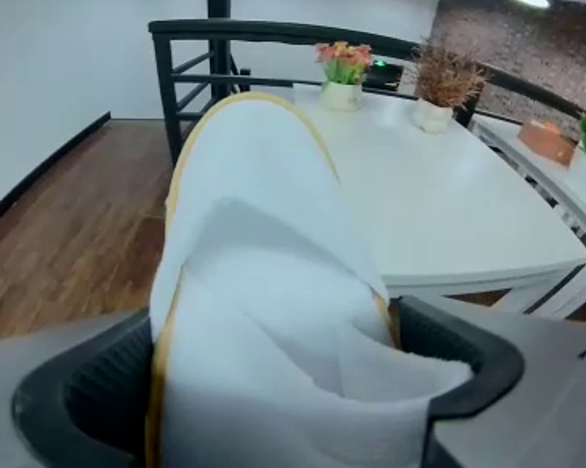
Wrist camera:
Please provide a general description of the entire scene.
A white slipper-like item with yellow edging is positioned between the dark jaws of a gripper in the foreground. Behind it stands a white table holding two light-coloured pots, one with pink flowers and green leaves and the other with dry, brownish stems. A dark railing runs behind the table, and a brown wood-look floor is visible on the left.
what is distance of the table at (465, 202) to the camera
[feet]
approx. 1.4 feet
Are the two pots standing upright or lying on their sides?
Both pots are standing upright.
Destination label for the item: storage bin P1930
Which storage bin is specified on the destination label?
Storage bin P1930
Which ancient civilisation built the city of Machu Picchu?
The Inca civilisation
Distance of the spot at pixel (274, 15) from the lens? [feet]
approx. 13.7 feet
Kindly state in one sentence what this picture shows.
The picture shows a white, slipper-like item with yellow edging between the jaws of a gripper, in front of a white table with two potted plants.
